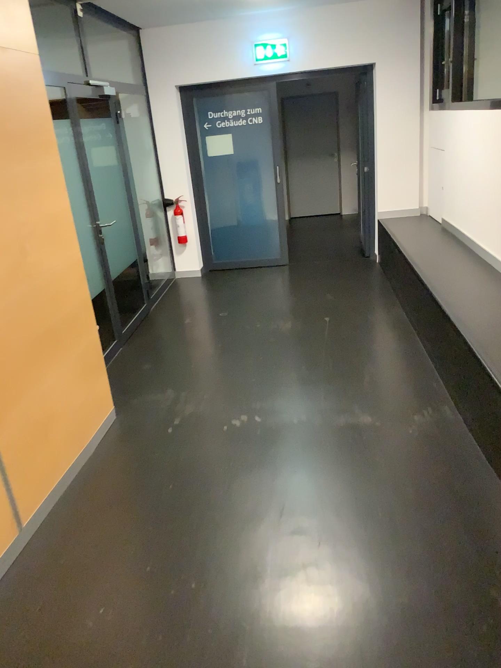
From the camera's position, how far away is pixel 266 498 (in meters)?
2.49

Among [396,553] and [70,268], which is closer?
[396,553]

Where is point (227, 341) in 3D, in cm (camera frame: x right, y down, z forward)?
(-18, 12, 444)

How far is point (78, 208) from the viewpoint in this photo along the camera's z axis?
400 centimetres

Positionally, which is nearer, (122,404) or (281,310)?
(122,404)

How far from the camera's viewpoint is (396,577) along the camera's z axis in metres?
1.95

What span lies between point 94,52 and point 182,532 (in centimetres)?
374

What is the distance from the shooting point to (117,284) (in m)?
4.61

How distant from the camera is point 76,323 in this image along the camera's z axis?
293 cm

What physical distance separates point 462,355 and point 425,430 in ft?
1.58

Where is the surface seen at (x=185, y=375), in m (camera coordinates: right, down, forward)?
(-0.46, 0.35, 3.93)

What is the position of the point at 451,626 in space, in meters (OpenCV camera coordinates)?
(0.63, 0.94, 1.73)

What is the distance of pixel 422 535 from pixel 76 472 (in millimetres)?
1689

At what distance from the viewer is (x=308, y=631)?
1.76 meters

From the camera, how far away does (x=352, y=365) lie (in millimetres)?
3785

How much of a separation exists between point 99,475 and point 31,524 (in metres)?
0.47

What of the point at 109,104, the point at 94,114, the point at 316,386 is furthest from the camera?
the point at 109,104

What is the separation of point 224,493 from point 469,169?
10.7ft

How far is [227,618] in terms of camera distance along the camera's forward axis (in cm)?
184

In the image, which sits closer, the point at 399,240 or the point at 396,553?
the point at 396,553

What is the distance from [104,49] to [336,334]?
302cm

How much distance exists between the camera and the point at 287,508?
2.40 meters

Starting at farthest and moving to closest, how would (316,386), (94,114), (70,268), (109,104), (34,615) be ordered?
1. (109,104)
2. (94,114)
3. (316,386)
4. (70,268)
5. (34,615)
